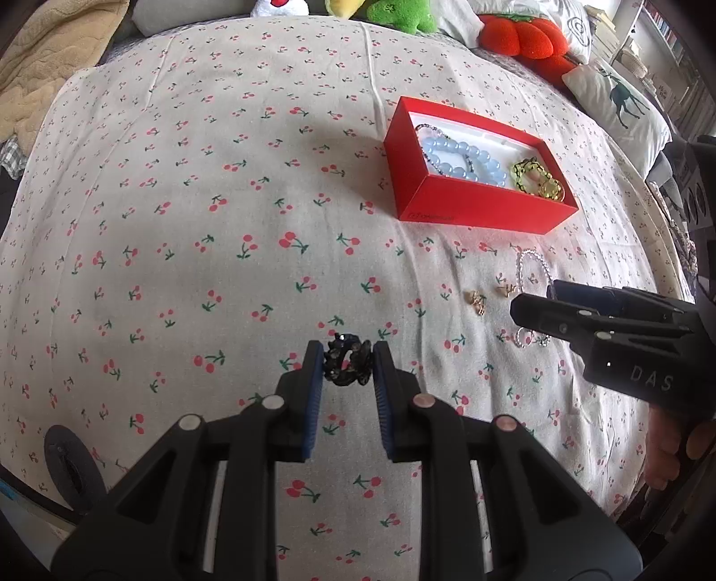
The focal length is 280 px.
The surface at (388, 406) appears at a camera distance of 7.6 centimetres.
The surface at (292, 419) and the surface at (569, 361) are 24.0 centimetres apart.
Relative to the camera, the surface at (569, 361) sits at a depth of 17.6 centimetres.
